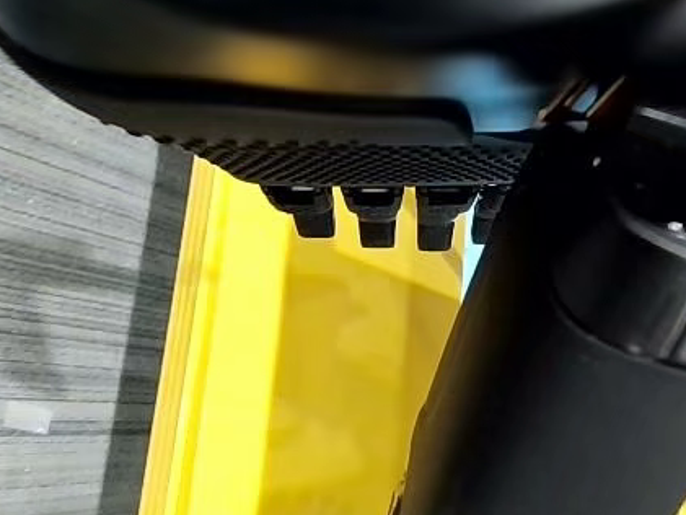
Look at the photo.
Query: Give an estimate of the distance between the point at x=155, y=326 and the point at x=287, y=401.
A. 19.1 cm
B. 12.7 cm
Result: A. 19.1 cm
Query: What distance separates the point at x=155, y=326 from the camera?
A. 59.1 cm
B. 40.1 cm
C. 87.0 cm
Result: A. 59.1 cm
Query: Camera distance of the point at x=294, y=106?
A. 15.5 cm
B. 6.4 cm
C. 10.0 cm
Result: B. 6.4 cm
